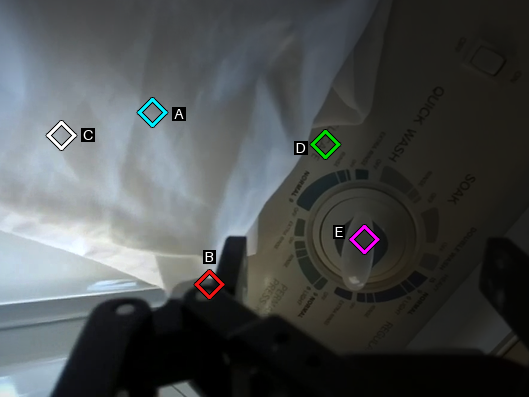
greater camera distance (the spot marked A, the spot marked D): the spot marked D
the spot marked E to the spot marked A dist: 14 centimeters
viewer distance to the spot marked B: 12 centimeters
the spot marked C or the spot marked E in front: the spot marked C
